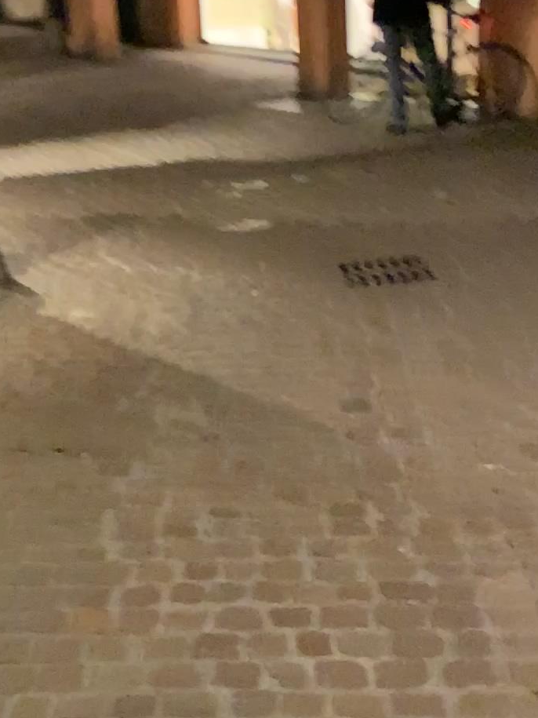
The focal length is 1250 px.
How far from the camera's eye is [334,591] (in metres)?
2.66

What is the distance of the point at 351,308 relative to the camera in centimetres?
471

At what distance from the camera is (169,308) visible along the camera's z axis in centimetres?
481

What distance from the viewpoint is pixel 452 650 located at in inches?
95.6

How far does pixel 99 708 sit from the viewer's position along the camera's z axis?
226cm

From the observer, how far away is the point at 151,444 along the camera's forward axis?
3520 mm

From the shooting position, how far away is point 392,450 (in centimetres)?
340

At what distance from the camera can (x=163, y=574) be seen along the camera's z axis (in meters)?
2.76
